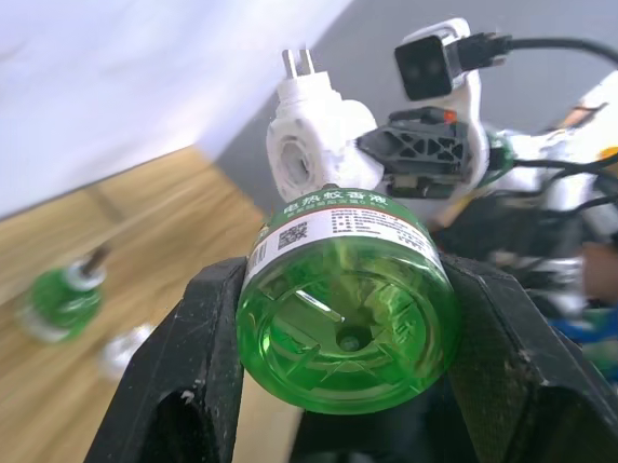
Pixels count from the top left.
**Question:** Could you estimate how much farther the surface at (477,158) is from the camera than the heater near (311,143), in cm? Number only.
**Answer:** 3.6

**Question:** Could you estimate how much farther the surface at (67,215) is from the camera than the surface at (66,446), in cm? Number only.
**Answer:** 11.4

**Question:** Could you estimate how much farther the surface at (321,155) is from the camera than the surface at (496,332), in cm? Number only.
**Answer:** 15.2

